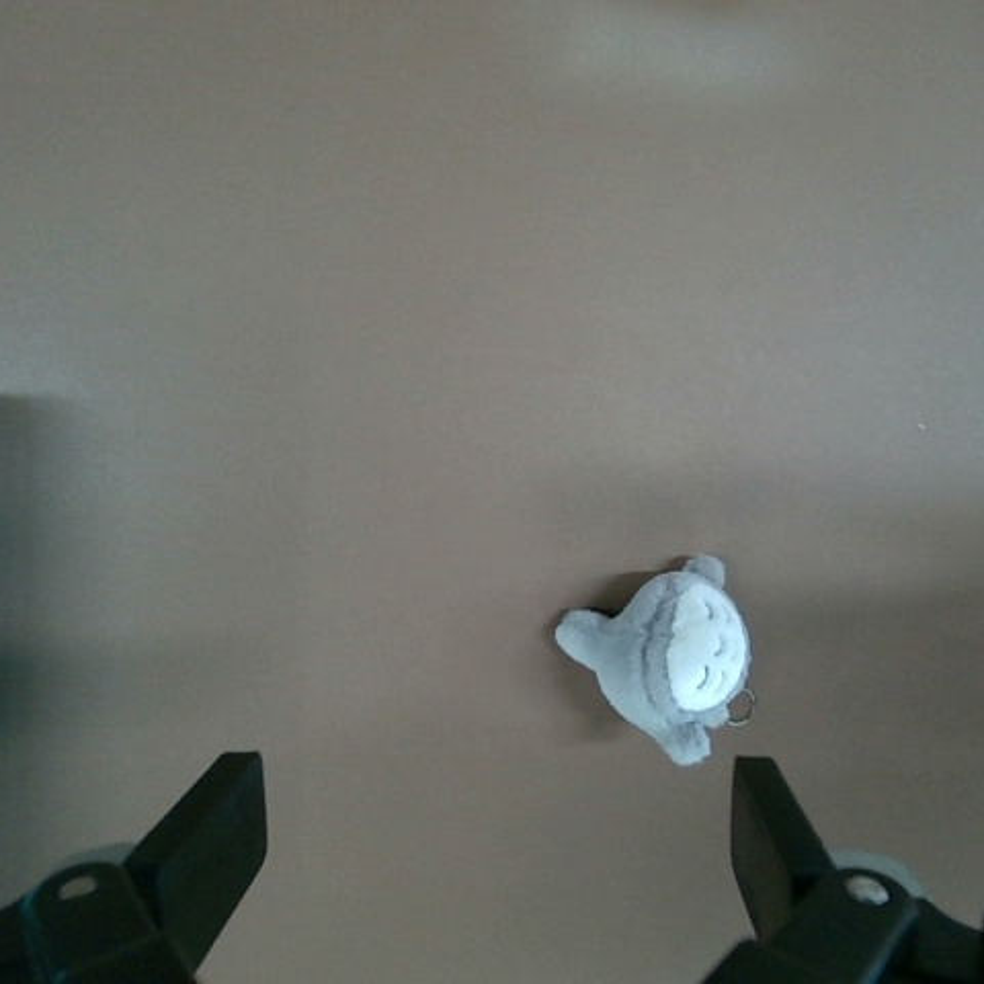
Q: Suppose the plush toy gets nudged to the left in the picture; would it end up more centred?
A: yes
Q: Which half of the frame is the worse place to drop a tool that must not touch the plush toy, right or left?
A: right
